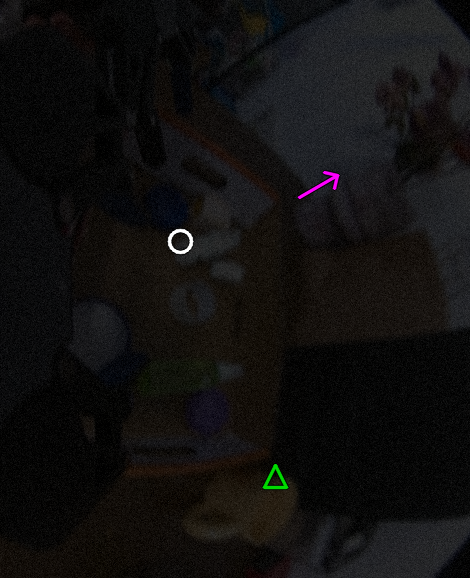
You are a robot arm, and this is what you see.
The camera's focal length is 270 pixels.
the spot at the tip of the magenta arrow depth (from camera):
62.7 cm
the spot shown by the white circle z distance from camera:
29.0 cm
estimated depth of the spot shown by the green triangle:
25.4 cm
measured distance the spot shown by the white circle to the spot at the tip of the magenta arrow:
57.1 cm
